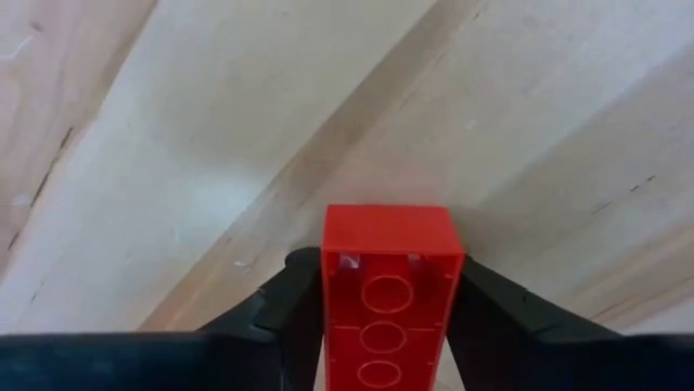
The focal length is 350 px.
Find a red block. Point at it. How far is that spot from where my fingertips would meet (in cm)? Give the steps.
Where the fingertips would meet: at (382, 260), depth ~ 11.0 cm
Red block: at (392, 261), depth ~ 8.1 cm
Ahead = object depth - fingertip depth = 8.1 - 11.0 = -2.9 cm
Right of the fingertips ~ 0.0 cm
Down from the fingertips ~ -0.5 cm
Total distance = sqrt(ahead**2 + right**2 + down**2) = sqrt((-2.9)**2 + 0.0**2 + (-0.5)**2) = 2.9 cm
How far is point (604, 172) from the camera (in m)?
0.089
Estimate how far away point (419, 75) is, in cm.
7.9
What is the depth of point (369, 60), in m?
0.078
